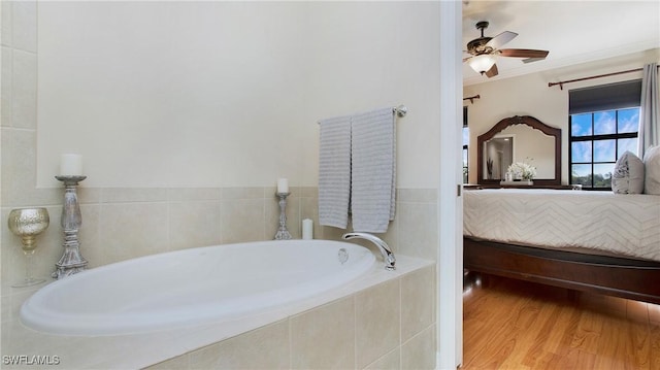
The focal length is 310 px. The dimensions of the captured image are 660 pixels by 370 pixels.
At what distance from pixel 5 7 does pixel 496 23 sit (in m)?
3.79

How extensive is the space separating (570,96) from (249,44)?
449cm

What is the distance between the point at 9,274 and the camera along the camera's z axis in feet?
3.71

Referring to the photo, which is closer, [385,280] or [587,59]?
[385,280]

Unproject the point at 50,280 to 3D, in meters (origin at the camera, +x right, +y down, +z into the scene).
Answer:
(-1.07, 0.37, 1.17)

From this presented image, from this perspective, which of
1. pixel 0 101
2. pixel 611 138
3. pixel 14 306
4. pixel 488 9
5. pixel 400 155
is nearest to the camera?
pixel 14 306

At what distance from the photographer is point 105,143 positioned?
1376 millimetres

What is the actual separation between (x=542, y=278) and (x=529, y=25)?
2695 mm

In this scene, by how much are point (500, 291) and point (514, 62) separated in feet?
10.9

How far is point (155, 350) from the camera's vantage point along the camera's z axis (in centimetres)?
66

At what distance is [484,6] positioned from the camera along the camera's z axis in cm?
291

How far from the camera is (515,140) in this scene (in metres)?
4.55

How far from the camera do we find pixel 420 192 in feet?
5.11

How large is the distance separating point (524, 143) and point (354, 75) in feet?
12.2

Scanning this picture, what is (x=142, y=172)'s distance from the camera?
4.84 ft

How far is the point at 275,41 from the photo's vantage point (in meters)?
2.05

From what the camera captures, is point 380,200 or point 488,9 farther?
point 488,9

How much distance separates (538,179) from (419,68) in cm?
380

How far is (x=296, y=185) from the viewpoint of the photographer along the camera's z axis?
7.11 ft

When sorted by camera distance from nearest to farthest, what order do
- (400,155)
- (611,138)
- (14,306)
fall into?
(14,306) < (400,155) < (611,138)

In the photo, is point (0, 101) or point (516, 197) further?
point (516, 197)

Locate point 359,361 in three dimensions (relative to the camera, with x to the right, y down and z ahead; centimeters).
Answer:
(10, 59, 102)

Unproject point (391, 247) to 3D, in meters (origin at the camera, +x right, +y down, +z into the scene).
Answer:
(0.33, 0.34, 1.66)
